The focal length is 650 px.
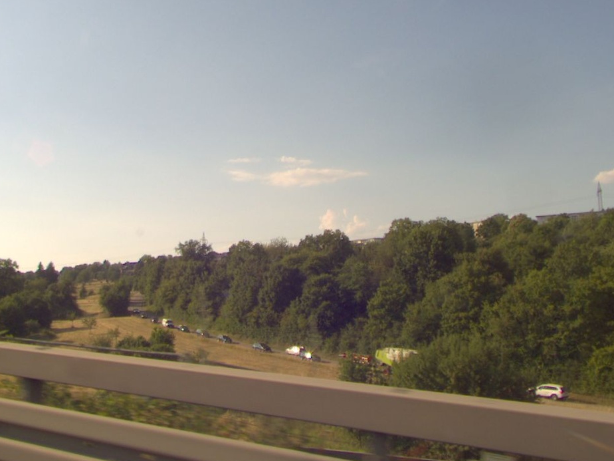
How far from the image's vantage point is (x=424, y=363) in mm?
44700

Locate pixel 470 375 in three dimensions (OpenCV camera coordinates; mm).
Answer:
(9931, 8713, 42986)

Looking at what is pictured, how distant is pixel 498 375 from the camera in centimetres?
4249

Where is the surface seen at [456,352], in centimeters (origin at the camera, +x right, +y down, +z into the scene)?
(920, 745, 4358)

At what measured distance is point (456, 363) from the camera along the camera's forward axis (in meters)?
44.1

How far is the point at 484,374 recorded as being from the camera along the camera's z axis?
43.5 meters

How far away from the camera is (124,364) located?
65232 millimetres

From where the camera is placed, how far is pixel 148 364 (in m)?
65.2

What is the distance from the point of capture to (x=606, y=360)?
281 feet

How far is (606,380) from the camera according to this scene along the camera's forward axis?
85763 millimetres

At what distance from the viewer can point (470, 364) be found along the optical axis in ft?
141
